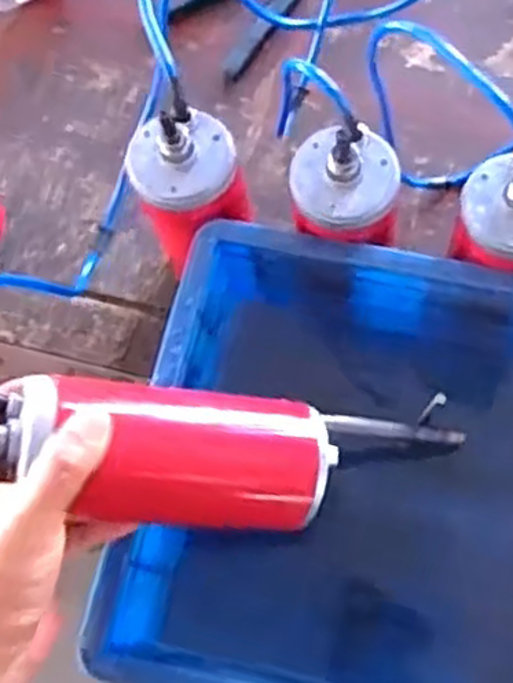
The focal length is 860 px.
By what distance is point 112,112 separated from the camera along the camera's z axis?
79.6 centimetres

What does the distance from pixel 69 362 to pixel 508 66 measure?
0.471m

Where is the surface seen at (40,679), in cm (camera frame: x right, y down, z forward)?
(-33.0, 52.2, 138.5)

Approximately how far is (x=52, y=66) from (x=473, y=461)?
525mm

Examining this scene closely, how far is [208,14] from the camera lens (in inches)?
32.51

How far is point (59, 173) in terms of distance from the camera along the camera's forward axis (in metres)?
0.783

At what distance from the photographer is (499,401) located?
2.058 feet

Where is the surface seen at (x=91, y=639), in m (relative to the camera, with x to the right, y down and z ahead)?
(-0.094, 0.173, 0.517)

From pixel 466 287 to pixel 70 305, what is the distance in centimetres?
34.5

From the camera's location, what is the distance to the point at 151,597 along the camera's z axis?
58.5cm

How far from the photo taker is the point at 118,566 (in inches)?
20.50

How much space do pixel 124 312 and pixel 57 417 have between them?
0.987 feet

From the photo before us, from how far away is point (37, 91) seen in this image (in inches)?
31.62

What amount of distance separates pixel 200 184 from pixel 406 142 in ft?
0.886

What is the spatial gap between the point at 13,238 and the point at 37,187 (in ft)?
0.170

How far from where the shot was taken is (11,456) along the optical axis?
46.0 centimetres

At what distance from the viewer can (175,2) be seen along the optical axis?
2.615 ft

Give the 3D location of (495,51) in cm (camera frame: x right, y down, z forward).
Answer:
(22.5, -27.3, 77.6)
